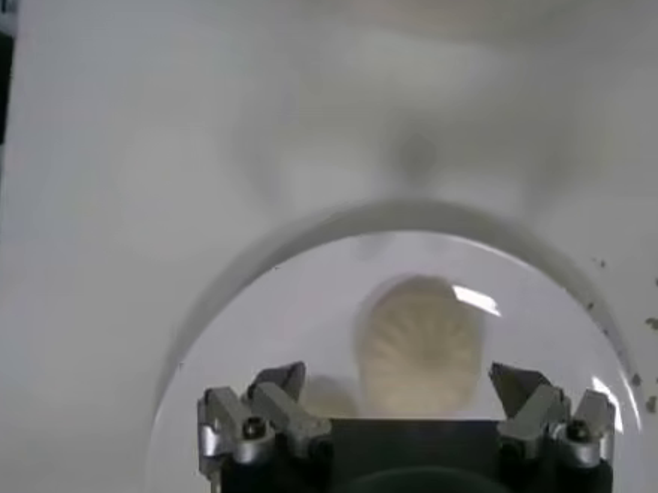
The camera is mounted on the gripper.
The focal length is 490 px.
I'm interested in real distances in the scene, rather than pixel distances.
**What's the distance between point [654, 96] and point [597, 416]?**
11.1 in

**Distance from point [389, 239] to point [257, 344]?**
4.1 in

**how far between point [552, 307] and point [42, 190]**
13.3 in

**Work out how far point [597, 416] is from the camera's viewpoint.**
5.9 in

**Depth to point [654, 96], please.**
13.0 in

